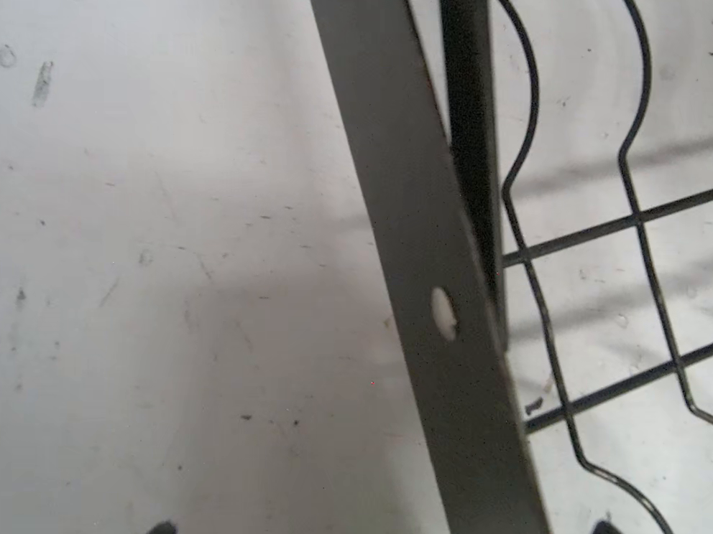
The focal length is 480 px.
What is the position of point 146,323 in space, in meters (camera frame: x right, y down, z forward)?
(-0.053, 0.013, 0.127)

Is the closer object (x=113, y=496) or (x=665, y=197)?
(x=113, y=496)

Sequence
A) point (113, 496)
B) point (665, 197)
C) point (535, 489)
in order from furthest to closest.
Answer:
point (665, 197) → point (113, 496) → point (535, 489)

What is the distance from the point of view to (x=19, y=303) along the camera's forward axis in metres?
0.123

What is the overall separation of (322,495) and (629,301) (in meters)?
0.100

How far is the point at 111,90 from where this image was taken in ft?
0.435

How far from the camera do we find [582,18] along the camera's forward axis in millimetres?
145

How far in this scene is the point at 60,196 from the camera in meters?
0.127

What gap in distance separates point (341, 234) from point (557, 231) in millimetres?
62

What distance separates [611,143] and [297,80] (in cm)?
9.4

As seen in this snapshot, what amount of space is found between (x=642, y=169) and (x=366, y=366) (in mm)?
98

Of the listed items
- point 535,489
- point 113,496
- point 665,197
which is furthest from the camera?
point 665,197

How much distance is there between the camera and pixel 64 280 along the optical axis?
125 mm

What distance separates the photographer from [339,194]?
5.40 inches

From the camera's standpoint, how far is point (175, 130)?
0.438 feet

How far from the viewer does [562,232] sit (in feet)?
0.452

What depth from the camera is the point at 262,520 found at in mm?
125

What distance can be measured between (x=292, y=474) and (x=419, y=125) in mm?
94

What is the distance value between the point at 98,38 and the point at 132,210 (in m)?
0.045

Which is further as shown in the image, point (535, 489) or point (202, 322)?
point (202, 322)

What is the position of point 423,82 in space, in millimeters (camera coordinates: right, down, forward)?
(9, -24, 66)

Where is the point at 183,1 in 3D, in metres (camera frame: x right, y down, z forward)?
(-0.048, -0.070, 0.138)
